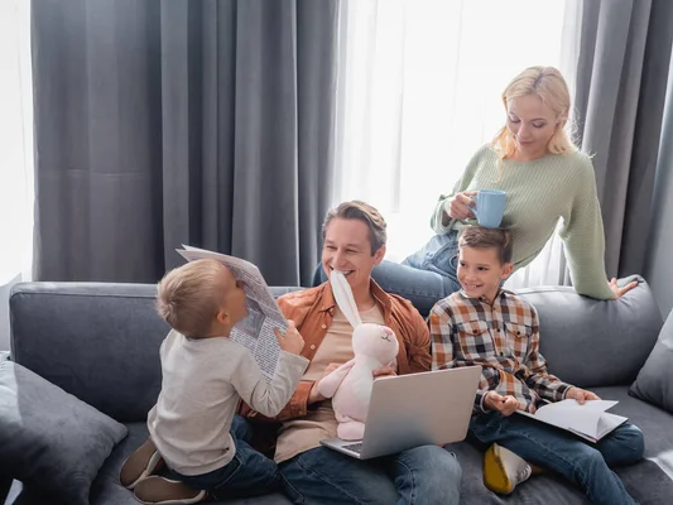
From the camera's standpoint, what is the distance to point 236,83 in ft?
7.23

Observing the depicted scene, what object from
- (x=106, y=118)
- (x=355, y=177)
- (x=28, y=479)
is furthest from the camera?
(x=355, y=177)

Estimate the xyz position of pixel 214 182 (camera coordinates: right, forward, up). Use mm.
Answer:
(-453, 2276, 260)

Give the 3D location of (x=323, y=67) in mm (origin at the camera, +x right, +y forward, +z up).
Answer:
(-47, 2310, 698)

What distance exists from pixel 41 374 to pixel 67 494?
46 cm

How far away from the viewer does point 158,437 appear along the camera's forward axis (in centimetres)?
148

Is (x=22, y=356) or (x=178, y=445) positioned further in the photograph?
(x=22, y=356)

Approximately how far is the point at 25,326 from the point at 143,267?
0.58m

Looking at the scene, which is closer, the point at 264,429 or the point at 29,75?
the point at 264,429

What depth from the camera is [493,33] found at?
2.63 m

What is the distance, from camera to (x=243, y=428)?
166cm

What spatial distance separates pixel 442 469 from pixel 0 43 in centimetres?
196

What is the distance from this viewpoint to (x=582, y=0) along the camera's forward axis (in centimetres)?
264

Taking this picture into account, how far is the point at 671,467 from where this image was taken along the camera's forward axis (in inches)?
69.0

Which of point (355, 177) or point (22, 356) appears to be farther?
point (355, 177)

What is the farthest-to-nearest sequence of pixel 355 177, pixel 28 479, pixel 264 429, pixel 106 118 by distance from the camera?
1. pixel 355 177
2. pixel 106 118
3. pixel 264 429
4. pixel 28 479

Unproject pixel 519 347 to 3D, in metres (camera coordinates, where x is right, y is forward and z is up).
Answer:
(0.58, 1.94, -0.30)

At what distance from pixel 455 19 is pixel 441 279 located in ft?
3.85

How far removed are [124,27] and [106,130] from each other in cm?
36

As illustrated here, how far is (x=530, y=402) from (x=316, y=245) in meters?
1.04

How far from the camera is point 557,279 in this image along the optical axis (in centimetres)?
291

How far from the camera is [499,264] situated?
187cm

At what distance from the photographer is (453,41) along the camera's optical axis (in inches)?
101
